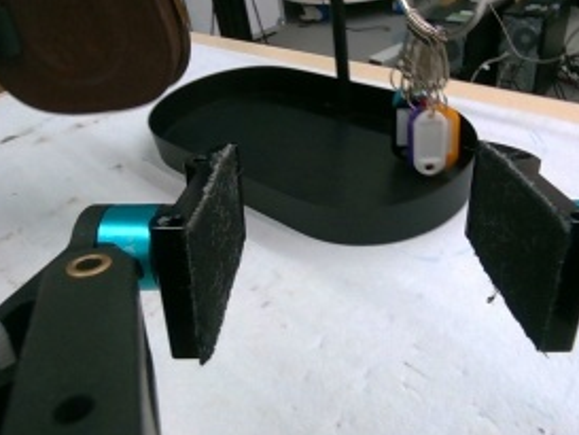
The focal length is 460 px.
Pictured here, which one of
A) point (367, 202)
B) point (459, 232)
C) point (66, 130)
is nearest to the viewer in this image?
point (459, 232)

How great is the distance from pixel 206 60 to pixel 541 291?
584 millimetres

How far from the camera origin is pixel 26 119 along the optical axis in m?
0.527

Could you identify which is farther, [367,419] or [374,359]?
[374,359]

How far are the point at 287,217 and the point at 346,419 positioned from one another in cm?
13.7

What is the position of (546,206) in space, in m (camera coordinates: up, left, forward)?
(0.002, -0.046, 0.079)

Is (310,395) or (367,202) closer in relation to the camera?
(310,395)

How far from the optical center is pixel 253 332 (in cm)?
24.9

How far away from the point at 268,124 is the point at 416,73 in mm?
174

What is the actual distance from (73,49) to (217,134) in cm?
20.5

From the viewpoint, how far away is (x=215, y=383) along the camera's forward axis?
22.9 cm

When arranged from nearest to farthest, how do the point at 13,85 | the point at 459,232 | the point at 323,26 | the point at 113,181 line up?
the point at 13,85, the point at 459,232, the point at 113,181, the point at 323,26

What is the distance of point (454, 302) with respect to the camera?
241mm

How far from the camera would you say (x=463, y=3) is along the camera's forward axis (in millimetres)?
1588

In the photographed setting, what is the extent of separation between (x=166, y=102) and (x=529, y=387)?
14.85 inches

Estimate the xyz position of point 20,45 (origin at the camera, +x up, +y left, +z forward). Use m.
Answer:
(0.085, 0.133, 0.233)

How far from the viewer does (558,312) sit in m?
0.079

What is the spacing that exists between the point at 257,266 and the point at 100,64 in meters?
0.140

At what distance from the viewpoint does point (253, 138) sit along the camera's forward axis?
0.412 metres

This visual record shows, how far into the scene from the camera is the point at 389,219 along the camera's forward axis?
27.0cm

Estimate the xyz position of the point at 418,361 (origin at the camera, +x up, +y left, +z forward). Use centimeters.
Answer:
(-6.9, -6.2, 21.8)

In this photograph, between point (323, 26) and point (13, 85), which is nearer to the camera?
point (13, 85)

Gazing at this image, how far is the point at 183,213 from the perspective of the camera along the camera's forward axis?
8.2cm
